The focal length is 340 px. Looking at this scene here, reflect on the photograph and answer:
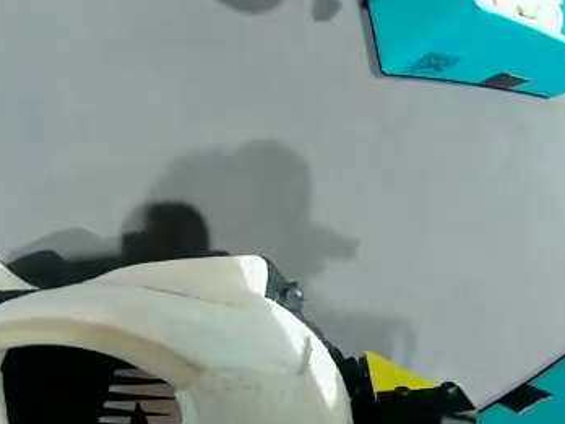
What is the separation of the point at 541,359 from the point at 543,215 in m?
0.21

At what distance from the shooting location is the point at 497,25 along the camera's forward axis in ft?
0.64

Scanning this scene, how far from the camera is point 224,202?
27.6 centimetres

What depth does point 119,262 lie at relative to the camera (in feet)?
0.84

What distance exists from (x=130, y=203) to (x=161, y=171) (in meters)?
0.04

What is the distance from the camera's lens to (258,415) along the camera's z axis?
60 mm

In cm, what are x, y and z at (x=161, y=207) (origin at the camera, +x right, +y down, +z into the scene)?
(-9.7, -0.5, 26.5)

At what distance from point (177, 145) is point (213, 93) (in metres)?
0.05

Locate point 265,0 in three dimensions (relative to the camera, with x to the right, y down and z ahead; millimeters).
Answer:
(-24, -204, 291)

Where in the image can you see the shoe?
[135, 377]

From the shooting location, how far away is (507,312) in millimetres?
332

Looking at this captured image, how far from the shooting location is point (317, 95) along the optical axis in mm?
296

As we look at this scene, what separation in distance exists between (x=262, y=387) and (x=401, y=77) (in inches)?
12.95

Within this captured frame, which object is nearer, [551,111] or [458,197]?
[458,197]

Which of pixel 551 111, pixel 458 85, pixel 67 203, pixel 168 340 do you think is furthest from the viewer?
pixel 551 111

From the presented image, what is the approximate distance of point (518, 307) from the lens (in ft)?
1.10

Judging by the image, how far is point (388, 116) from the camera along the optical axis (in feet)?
1.02

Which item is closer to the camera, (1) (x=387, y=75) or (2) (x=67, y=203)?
(2) (x=67, y=203)
